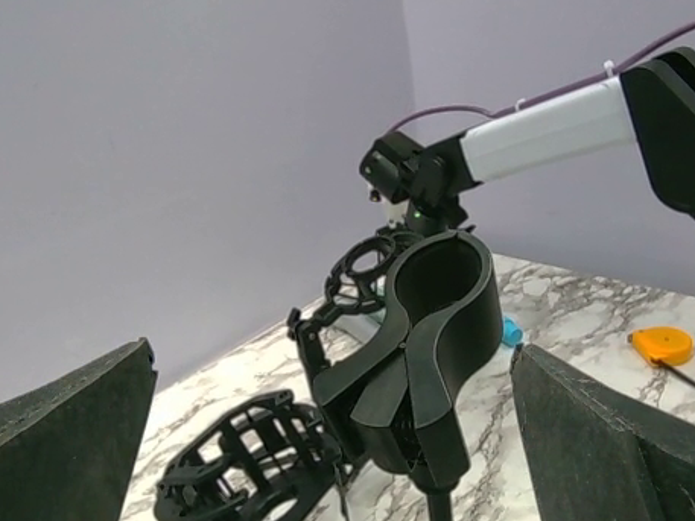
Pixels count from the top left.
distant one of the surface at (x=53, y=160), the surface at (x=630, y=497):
The surface at (x=53, y=160)
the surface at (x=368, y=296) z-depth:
49.9 cm
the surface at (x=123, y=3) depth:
68.8 cm
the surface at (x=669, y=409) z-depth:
60.9 cm
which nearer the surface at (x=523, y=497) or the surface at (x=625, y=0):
The surface at (x=523, y=497)
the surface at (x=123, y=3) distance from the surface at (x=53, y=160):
19.5 cm
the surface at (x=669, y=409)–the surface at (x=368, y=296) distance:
36.1 cm
